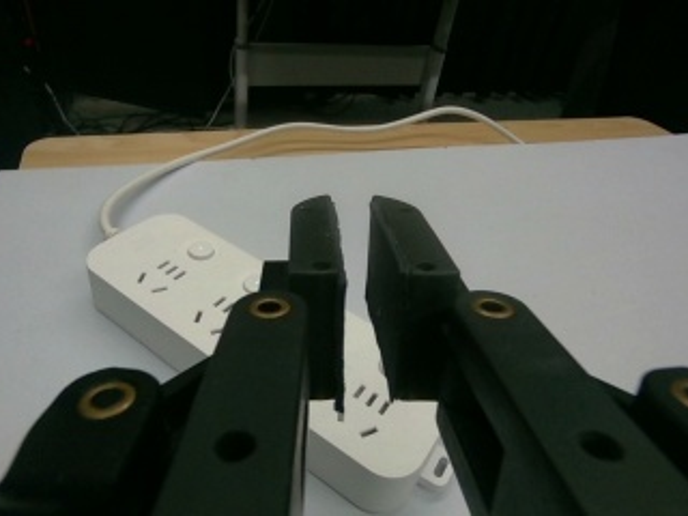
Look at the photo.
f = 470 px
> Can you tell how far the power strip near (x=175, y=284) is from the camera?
roughly 24.1 centimetres
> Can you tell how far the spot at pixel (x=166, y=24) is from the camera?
roughly 167.8 centimetres
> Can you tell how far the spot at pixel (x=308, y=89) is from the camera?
roughly 213.9 centimetres
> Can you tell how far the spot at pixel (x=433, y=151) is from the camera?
roughly 49.5 centimetres
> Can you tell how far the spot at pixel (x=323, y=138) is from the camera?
roughly 50.7 centimetres
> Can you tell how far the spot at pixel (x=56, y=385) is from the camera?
roughly 21.9 centimetres
